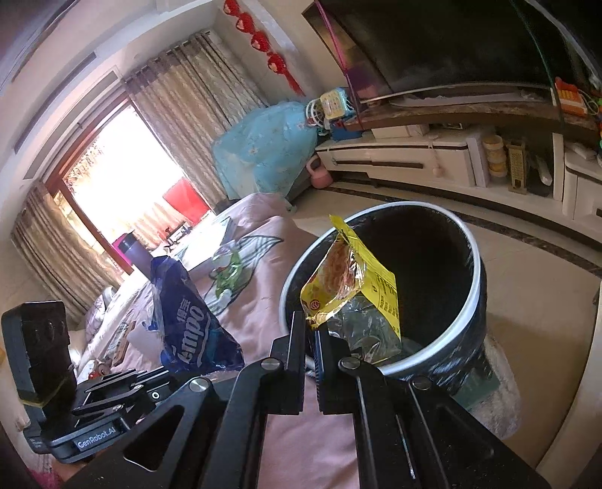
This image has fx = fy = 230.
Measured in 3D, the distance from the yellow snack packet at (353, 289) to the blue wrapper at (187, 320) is 11.3 centimeters.
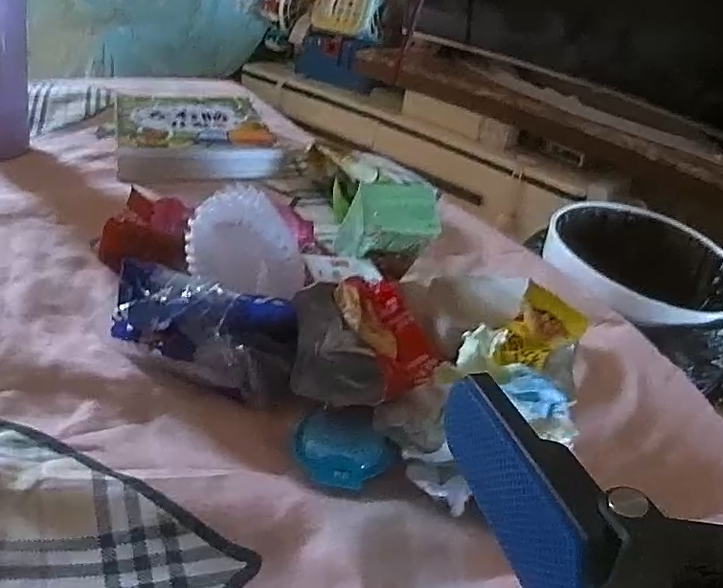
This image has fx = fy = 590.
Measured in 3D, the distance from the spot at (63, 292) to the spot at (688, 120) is 137.9 centimeters.
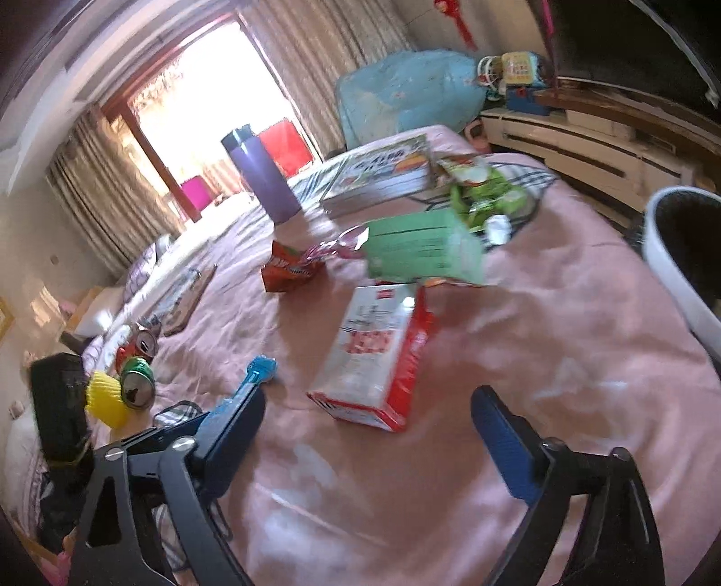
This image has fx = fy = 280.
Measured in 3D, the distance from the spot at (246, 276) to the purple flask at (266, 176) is 18.7 centimeters.
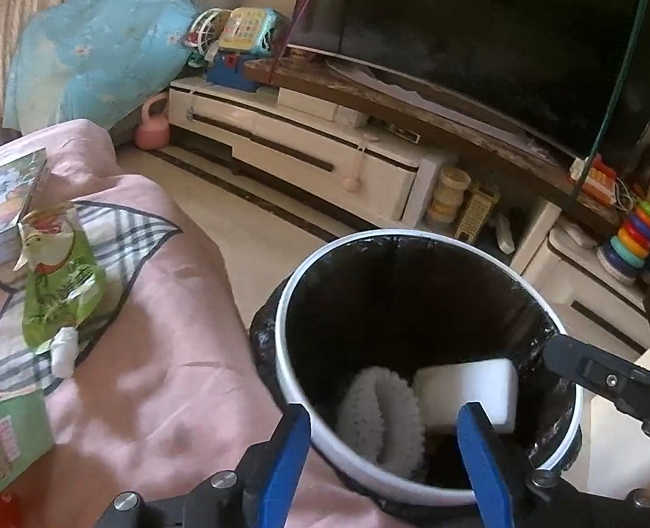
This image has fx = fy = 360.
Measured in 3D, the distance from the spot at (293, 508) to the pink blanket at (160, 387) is 9.4 centimeters.
